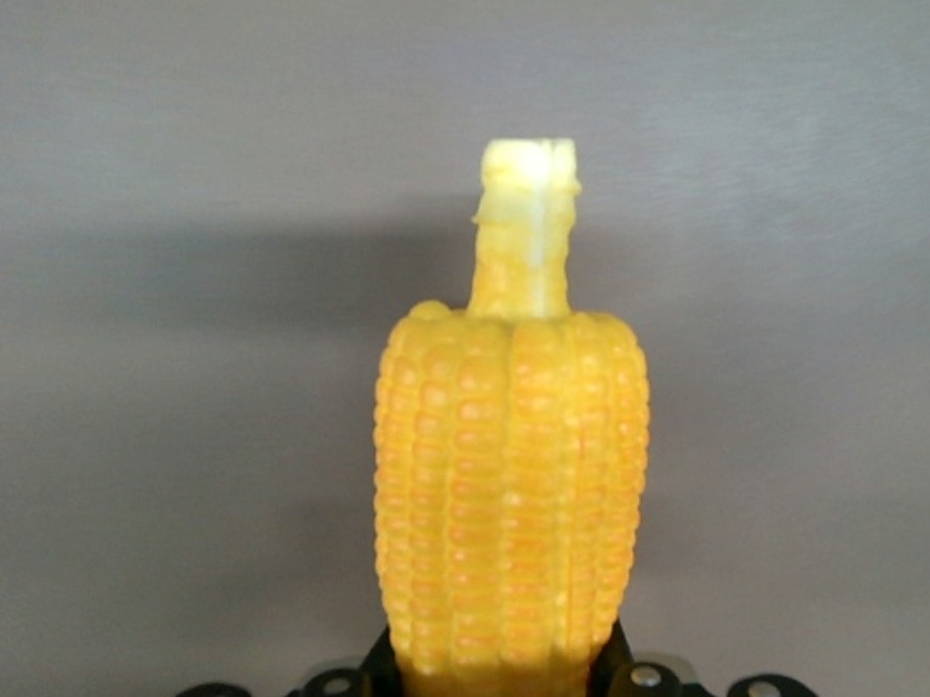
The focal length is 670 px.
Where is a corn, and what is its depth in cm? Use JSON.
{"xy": [512, 417], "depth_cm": 10.4}
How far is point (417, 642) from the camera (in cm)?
11.4
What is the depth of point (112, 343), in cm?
20.4
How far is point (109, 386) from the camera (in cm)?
20.7
